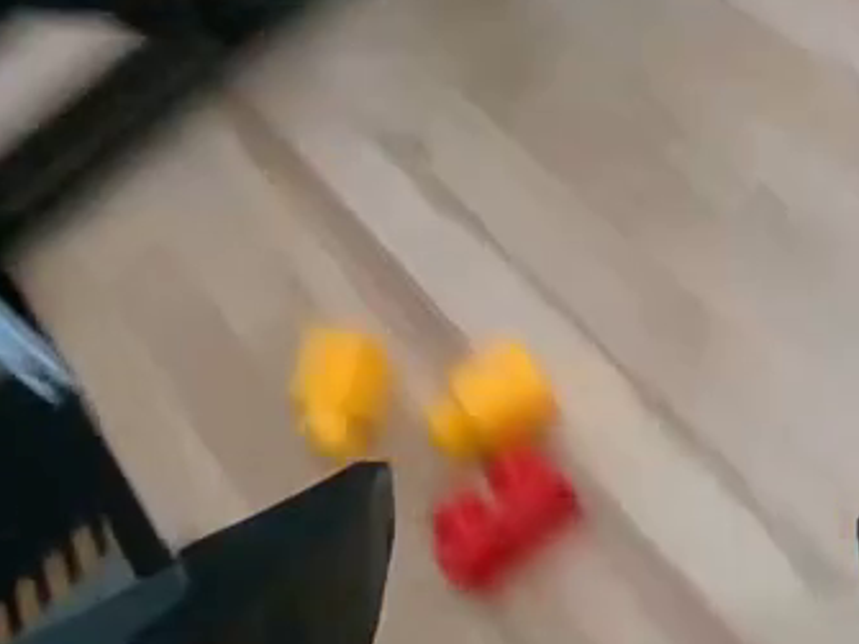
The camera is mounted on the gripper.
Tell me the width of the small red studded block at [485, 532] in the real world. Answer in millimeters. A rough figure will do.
I'd say 37 mm.

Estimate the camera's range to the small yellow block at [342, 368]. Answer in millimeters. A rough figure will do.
Somewhere near 393 mm.

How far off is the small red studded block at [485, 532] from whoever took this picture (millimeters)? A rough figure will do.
Its depth is about 349 mm.

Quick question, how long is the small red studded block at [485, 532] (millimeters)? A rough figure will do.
It measures roughly 64 mm.

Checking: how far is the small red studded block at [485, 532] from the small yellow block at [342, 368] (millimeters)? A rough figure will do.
~108 mm

